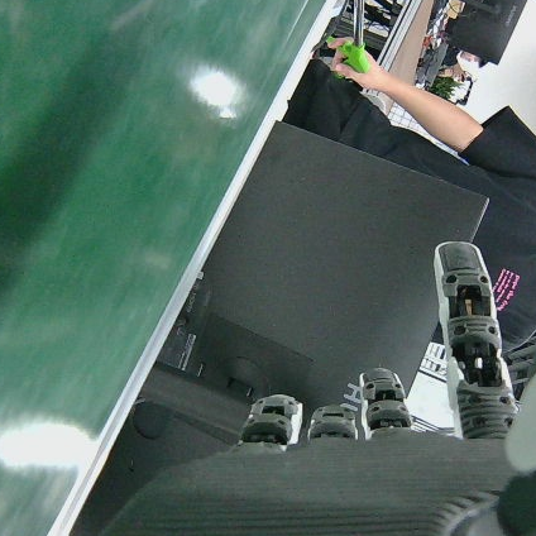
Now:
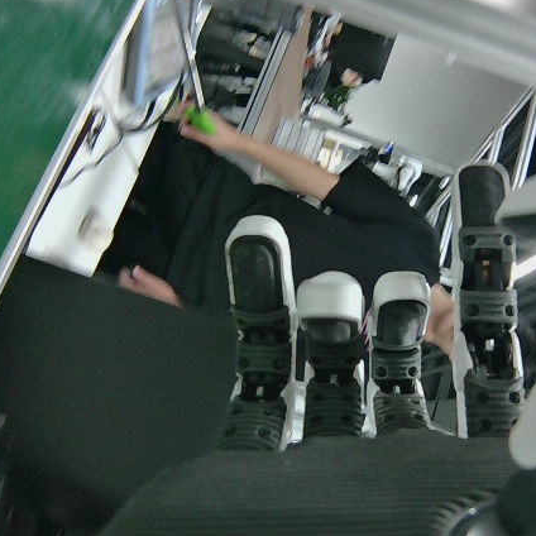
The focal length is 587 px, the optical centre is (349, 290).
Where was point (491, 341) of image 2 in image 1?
moved
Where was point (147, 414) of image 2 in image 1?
[348, 268]
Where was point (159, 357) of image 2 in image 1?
[366, 210]
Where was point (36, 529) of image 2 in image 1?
[228, 375]
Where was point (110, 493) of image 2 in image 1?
[304, 347]
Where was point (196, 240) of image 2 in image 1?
hidden
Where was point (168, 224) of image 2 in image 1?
hidden
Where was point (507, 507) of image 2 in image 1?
on the gripper
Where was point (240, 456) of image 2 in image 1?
on the gripper
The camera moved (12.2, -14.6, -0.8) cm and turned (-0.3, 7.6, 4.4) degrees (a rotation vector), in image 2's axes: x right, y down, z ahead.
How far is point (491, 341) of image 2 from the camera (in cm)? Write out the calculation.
In image 1: it moved, so can't triangulate
Depth by eye ~ 18.4 cm
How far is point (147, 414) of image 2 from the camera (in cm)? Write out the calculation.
In image 1: (348, 268)
Lens distortion: small
Without the rotation = (348, 268) rotated by (0.3, -7.6, -4.4) degrees = (268, 268)
Disparity in y = 268 - 414 = -146 px
Pixels from centre = 268 - 290 = -22 px
Depth = (focal length * move down - pixels from centre * move ahead) / disparity = (587 * (-14.6) - (-22) * (-0.8)) / (-146) = (-8570.2 - 17.6) / (-146) = -8587.8 / (-146) = 58.8 cm
